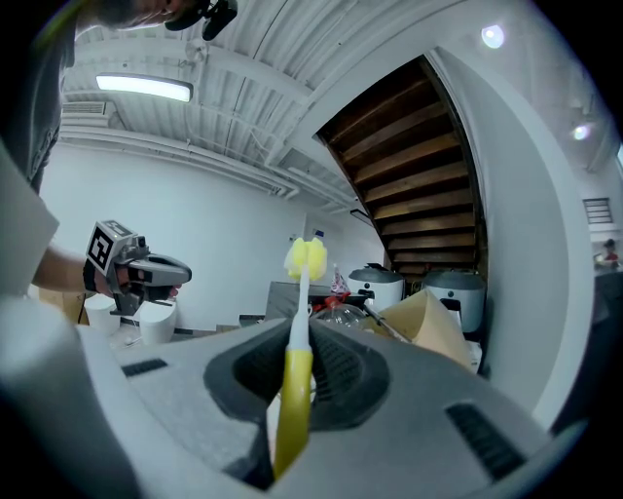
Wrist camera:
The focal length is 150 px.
The surface at (348, 227) to the surface at (410, 315), how far? (Unit: centimeters)
Answer: Approximately 302 cm.
Let me know the depth of the surface at (382, 152). (Unit: centimeters)
Answer: The surface at (382, 152) sits about 122 cm away.
What's the distance from my viewpoint to the surface at (410, 315)? (Unit: centimeters)
Answer: 56 cm.
Need to know the nearer one: the surface at (348, 227) or the surface at (224, 235).
Answer: The surface at (224, 235), it seems.
If I'm looking through this camera, how far away is the surface at (372, 238)? (Unit: centimeters)
Answer: I'd say 388 cm.
Can you tell how far the surface at (201, 188) is from the camera? (Unit: centimeters)
Answer: The camera is 187 cm from the surface at (201, 188).
Would you say the surface at (197, 243) lies more than 130 cm from where the camera is? Write 1 for yes and 0 for no.
Answer: 1
